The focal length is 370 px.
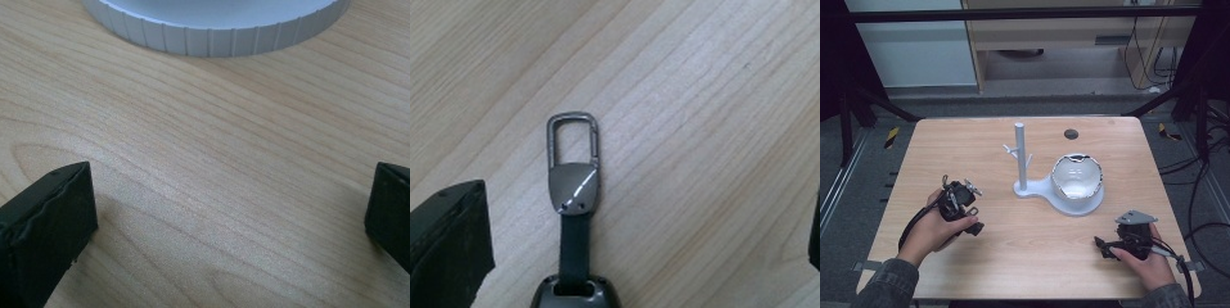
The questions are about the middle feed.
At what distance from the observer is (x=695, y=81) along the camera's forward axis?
159mm

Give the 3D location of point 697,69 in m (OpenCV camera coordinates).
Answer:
(0.035, -0.036, 0.159)

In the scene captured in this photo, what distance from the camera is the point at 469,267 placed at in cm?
8.3

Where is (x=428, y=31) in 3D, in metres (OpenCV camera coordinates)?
(-0.086, -0.056, 0.172)

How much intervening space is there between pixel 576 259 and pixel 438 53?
0.368ft

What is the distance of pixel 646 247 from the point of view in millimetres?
154

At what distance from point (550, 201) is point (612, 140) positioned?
0.121ft

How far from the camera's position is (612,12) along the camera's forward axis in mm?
165

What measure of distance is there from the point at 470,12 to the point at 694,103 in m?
0.11

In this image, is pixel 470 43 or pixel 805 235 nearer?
pixel 805 235

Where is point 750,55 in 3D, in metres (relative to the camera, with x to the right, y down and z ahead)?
(0.057, -0.041, 0.157)

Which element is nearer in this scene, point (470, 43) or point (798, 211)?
point (798, 211)

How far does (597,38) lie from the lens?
0.16m

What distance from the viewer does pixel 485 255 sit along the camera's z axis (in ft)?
0.30

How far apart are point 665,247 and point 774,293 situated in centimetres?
4.7

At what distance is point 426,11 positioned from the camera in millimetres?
173

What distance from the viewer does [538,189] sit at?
0.16 meters

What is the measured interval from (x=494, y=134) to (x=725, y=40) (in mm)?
107

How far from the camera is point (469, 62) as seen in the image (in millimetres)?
169

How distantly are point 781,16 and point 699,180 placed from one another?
0.08m
